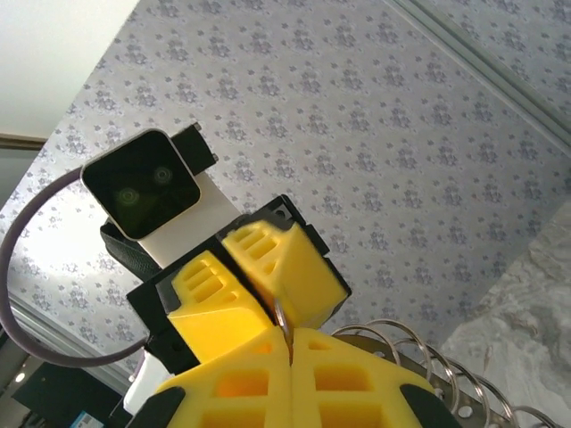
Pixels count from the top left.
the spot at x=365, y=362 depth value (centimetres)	7.1
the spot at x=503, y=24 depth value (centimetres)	60.1
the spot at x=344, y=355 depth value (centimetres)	7.5
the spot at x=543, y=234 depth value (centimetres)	67.8
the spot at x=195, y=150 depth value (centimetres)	17.8
